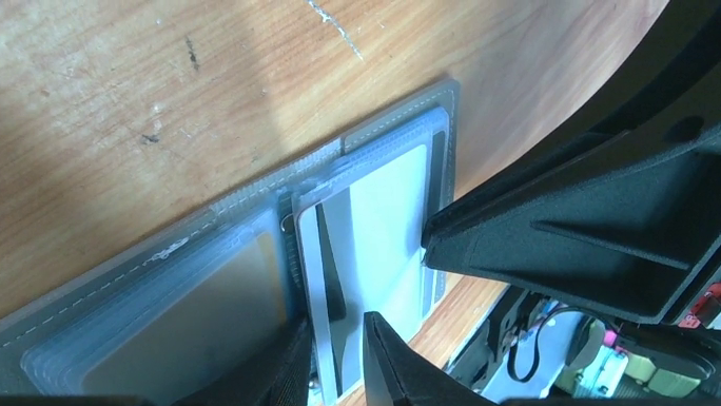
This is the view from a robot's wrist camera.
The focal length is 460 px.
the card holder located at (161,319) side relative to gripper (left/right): Left
